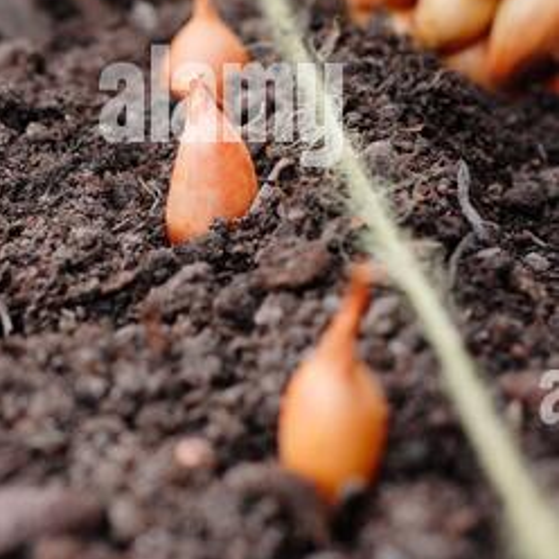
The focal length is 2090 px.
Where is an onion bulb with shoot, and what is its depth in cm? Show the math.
Position in the image: (336, 406)
Opposite edges: (325, 499), (359, 264)
Size in the image = √((359 - 325)² + (499 - 264)²) = 237 px
Actual size ≈ 4.4 cm
Depth = focal length · actual size / size in the image = 2090 · 4.4 / 237 = 38.8 cm
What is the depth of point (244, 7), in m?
0.564
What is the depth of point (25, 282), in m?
0.441
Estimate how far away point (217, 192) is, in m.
0.449
